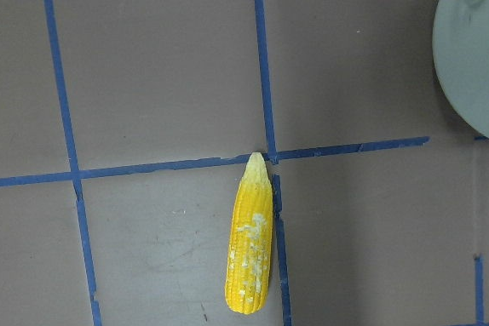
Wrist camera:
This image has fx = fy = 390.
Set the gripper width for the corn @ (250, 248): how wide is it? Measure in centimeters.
4.7 centimeters

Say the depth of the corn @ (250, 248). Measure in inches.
17.5 inches

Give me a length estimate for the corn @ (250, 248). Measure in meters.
0.186 meters

